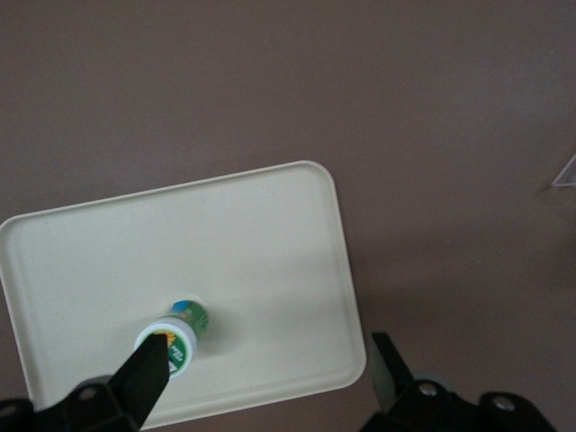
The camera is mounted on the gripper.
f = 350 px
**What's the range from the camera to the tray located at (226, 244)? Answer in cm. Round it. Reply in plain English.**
The tray located at (226, 244) sits 40 centimeters from the camera.

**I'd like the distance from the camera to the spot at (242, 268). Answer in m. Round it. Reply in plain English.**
The camera is separated from the spot at (242, 268) by 0.40 meters.

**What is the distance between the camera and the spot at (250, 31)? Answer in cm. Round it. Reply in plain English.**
The spot at (250, 31) is at a depth of 39 centimeters.

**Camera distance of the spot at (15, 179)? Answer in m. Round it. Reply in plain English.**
The camera is separated from the spot at (15, 179) by 0.39 meters.

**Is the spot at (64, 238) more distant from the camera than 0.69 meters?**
No

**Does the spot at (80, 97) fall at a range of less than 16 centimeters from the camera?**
No

